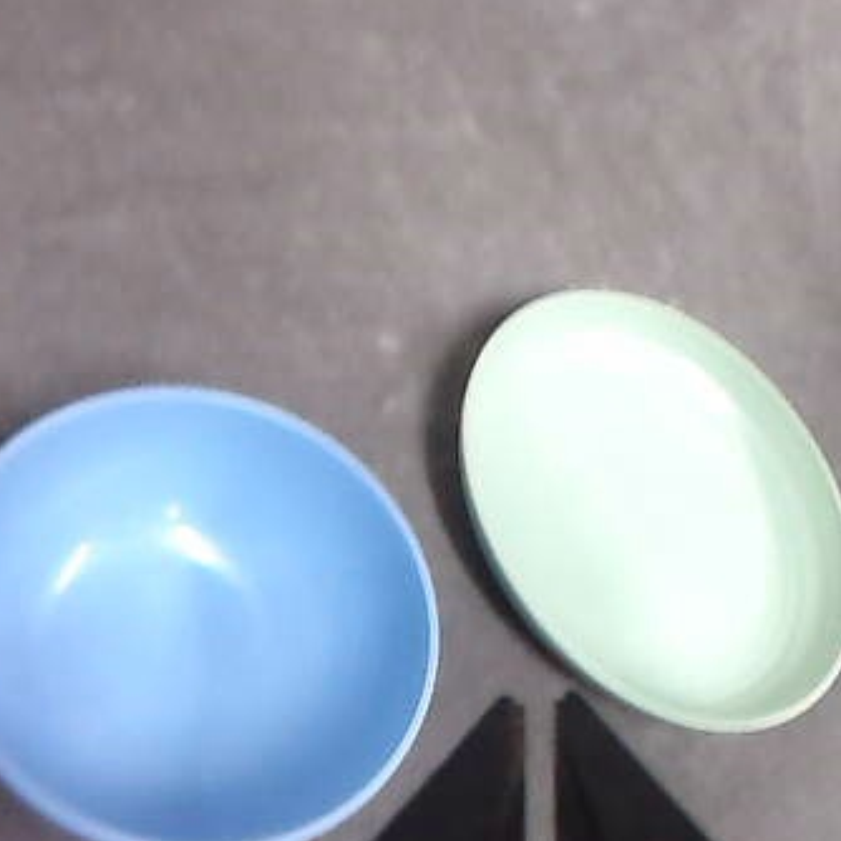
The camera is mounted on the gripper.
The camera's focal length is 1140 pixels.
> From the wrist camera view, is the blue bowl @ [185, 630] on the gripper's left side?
yes
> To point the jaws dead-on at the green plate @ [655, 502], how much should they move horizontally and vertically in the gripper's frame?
2 in right / 5 in down
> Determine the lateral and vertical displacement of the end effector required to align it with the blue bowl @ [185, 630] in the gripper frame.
4 in left / 4 in down
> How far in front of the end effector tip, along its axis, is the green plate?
14 in
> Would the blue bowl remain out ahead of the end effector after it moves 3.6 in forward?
yes
